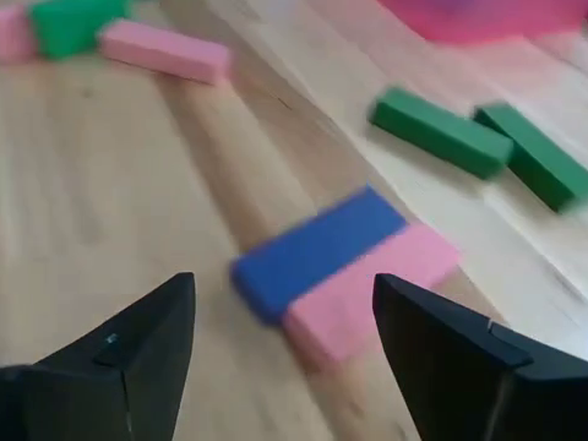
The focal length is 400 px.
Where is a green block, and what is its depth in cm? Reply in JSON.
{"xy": [457, 140], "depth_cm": 20.8}
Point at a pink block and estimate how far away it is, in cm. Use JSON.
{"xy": [157, 49], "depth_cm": 23.2}
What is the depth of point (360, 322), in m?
0.14
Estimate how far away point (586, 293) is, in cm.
17.2
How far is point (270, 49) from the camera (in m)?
0.27
